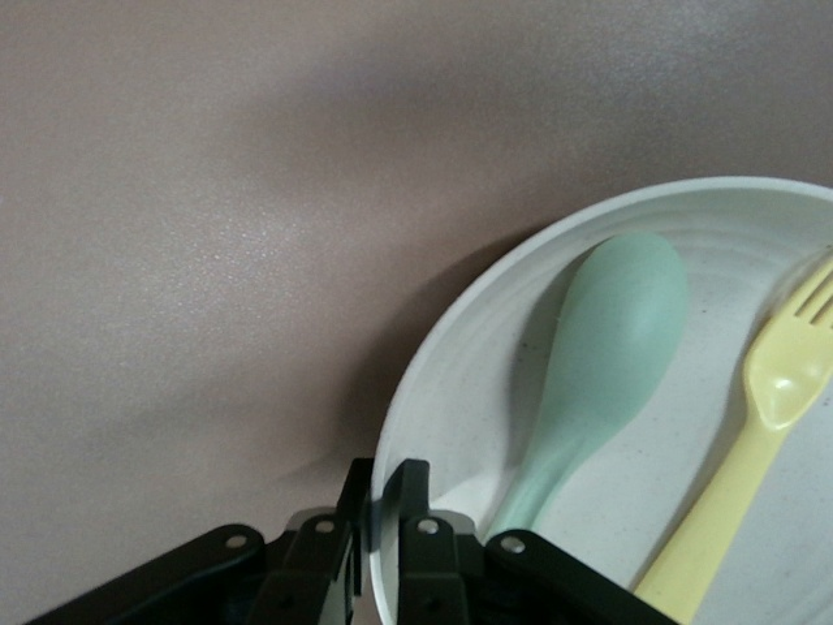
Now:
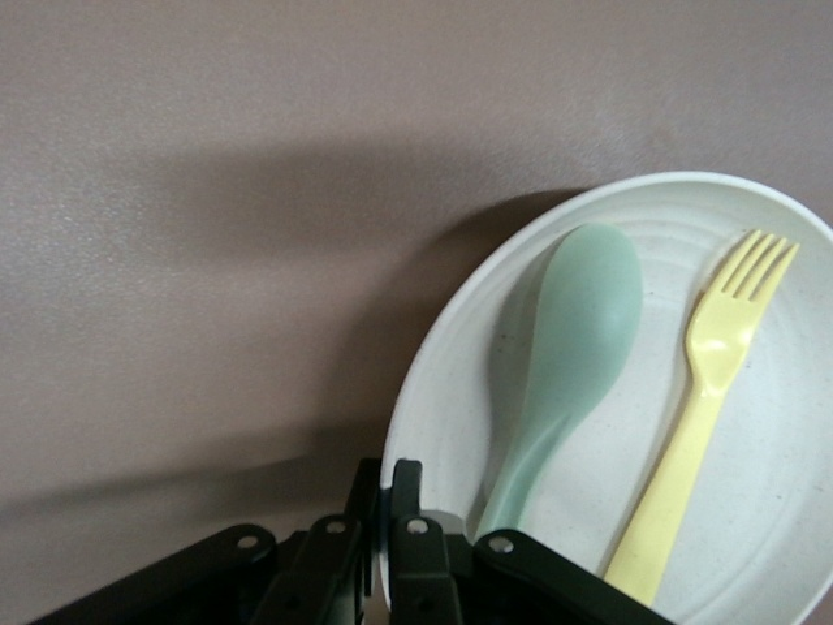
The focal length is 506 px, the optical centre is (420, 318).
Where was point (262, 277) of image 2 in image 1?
[346, 228]
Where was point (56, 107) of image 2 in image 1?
[126, 137]
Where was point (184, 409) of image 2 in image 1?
[320, 371]
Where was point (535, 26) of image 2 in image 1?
out of view
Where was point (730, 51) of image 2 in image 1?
out of view
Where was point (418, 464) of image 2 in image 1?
moved
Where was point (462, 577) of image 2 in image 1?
on the gripper
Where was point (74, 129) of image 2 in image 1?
[146, 151]
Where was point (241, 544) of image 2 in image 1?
on the gripper
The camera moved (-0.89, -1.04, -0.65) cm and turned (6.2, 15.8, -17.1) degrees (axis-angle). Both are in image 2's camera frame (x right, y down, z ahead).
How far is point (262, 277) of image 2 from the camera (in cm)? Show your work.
In image 1: (346, 228)
Lens distortion: small
Corrected for the turn = (346, 228) rotated by (-6.2, -15.8, 17.1) degrees = (223, 238)
Parallax in x = 223 - 262 = -39 px
Pixels from centre = 223 - 420 = -197 px
Depth = (focal length × move right - pixels from centre × move ahead) / parallax = (506 × (-0.89) - (-197) × (-0.65)) / (-39) = (-450.34 - 128.05) / (-39) = -578.39 / (-39) = 14.8 cm
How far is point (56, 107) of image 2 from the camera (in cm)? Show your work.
In image 1: (126, 137)
Lens distortion: small
Corrected for the turn = (126, 137) rotated by (-6.2, -15.8, 17.1) degrees = (-2, 53)
Parallax in x = -2 - 56 = -58 px
Pixels from centre = -2 - 420 = -422 px
Depth = (focal length × move right - pixels from centre × move ahead) / parallax = (506 × (-0.89) - (-422) × (-0.65)) / (-58) = (-450.34 - 274.3) / (-58) = -724.64 / (-58) = 12.5 cm
